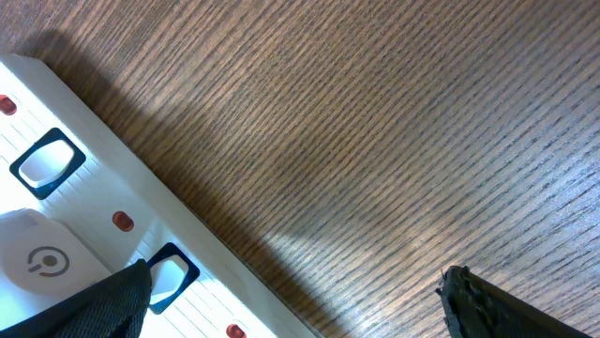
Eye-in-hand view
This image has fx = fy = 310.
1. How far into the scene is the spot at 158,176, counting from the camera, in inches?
4.7
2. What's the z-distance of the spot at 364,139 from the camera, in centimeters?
10.4
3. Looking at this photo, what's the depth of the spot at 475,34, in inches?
3.6
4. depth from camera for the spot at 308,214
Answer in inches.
4.4
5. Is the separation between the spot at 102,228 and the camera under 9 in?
yes
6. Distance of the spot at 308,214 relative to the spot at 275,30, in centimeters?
6.5
